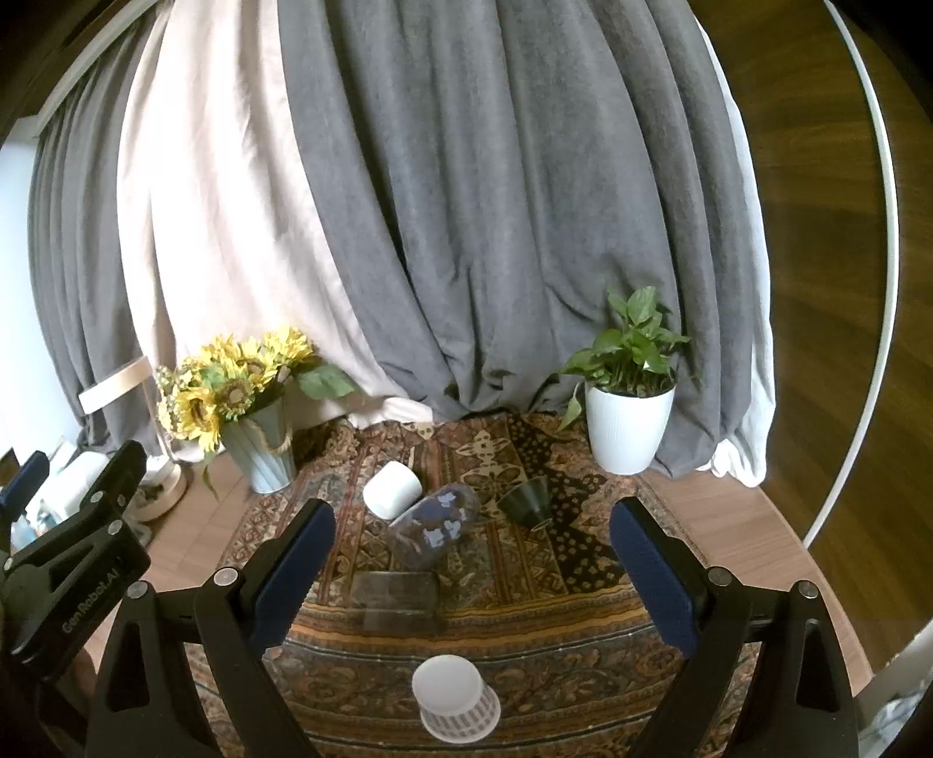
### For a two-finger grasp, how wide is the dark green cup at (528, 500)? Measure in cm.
6.4 cm

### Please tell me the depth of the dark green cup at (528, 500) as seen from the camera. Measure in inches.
17.1 in

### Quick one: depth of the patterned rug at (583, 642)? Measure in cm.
29.3 cm

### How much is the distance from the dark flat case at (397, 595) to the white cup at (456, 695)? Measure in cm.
14.2 cm

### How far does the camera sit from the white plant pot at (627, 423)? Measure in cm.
46.6 cm

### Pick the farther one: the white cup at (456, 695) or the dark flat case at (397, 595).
The dark flat case

